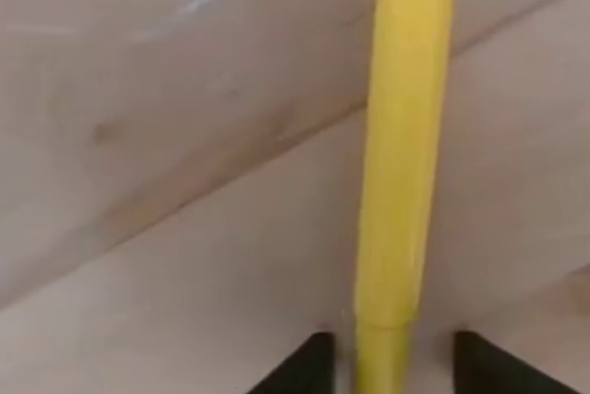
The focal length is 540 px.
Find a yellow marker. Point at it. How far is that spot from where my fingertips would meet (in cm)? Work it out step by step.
Where the fingertips would meet: at (398, 361), depth: about 11.0 cm
Yellow marker: at (413, 22), depth: about 7.5 cm
Forward = object depth - fingertip depth = 7.5 - 11.0 = -3.5 cm
Right of the fingertips: about -0.1 cm
Down from the fingertips: about -5.4 cm
Straight-line distance = sqrt(forward^2 + right^2 + down^2) = sqrt((-3.5)^2 + (-0.1)^2 + (-5.4)^2) = 6.4 cm
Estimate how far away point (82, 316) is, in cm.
10.3
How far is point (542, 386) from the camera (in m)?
0.079
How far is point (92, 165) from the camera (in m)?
0.092
